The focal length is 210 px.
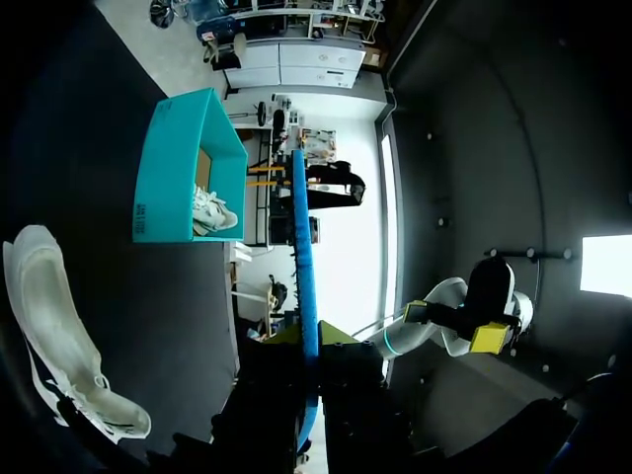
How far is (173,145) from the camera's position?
0.916 feet

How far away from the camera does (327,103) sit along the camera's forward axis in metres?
2.838

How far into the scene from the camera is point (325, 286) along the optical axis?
320.1 centimetres

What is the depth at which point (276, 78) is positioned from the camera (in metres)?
2.287

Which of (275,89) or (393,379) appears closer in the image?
(275,89)

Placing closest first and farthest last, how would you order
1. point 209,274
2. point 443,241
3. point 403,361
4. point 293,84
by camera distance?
point 209,274, point 293,84, point 443,241, point 403,361

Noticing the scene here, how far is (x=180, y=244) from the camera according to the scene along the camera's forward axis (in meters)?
0.466

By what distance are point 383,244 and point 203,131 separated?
3.231m

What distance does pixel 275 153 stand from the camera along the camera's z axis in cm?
273.5

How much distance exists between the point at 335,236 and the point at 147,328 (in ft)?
9.868

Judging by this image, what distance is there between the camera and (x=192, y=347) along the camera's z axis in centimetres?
47.1

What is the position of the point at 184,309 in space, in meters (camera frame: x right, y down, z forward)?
(-0.351, 0.182, 0.465)

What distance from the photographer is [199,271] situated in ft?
1.935

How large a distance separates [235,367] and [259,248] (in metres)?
2.391

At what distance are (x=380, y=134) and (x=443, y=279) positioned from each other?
273.9 centimetres

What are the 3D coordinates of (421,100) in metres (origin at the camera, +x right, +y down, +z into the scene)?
(1.867, -2.475, 2.657)

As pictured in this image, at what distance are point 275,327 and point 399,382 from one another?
2.590m

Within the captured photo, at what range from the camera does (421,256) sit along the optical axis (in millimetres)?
2989

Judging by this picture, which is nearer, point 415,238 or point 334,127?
point 415,238

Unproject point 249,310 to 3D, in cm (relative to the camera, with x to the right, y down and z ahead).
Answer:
(-102.9, 108.9, 309.2)

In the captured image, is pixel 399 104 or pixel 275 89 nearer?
pixel 275 89

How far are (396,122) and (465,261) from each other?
2485mm

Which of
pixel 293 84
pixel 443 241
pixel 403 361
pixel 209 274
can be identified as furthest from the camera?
pixel 403 361
